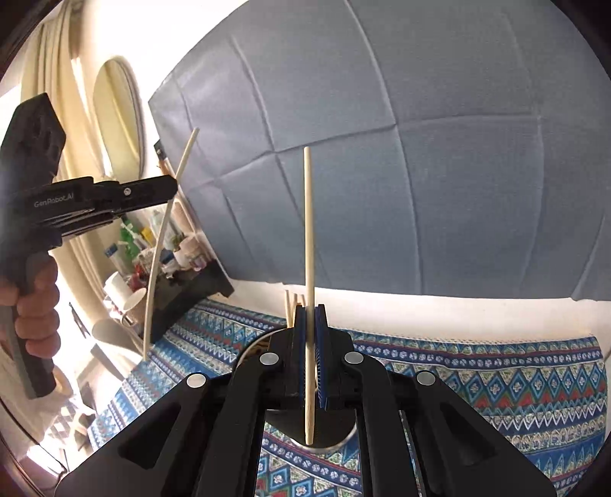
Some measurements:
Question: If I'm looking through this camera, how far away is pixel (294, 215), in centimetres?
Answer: 44.4cm

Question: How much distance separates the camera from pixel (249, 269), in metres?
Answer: 0.652m

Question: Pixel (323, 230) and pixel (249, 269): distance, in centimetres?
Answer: 30.3cm

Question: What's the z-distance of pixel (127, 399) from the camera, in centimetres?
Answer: 37.7cm

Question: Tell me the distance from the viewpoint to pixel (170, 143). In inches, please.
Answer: 20.1in

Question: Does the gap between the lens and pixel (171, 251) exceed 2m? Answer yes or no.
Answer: no

